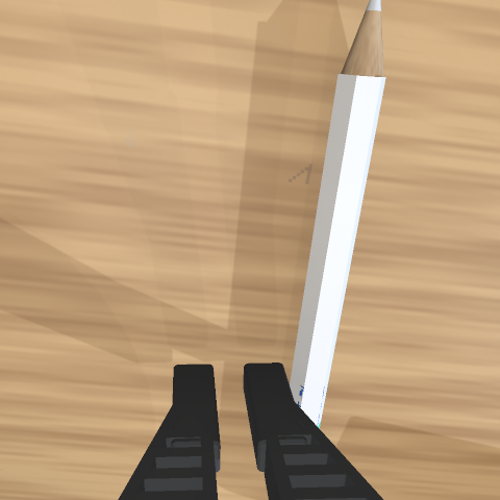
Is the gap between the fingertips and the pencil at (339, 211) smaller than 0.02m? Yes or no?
No.
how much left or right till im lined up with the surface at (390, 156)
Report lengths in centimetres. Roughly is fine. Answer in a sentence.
The left/right gap between the gripper fingers and the surface at (390, 156) measures 4cm right.
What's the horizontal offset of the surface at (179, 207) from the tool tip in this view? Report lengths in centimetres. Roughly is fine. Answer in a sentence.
The left/right displacement of the surface at (179, 207) relative to the tool tip is 1cm left.
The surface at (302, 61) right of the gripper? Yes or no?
Yes.
